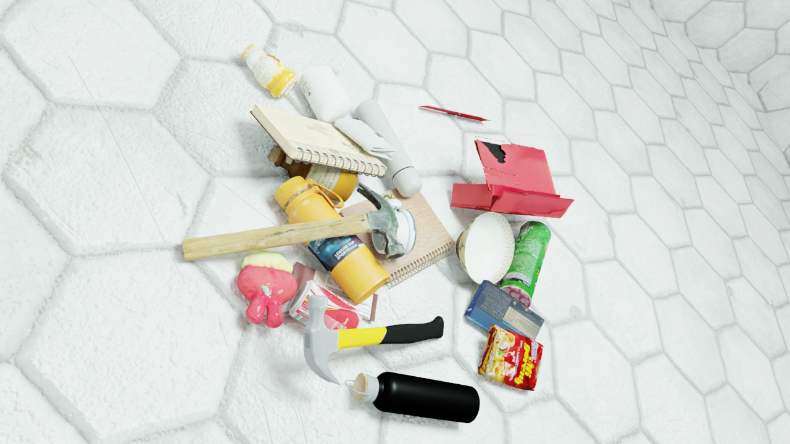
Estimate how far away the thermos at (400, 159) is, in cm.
114.9
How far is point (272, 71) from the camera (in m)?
1.05
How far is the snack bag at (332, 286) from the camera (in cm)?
94.7
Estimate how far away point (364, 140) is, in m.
1.08
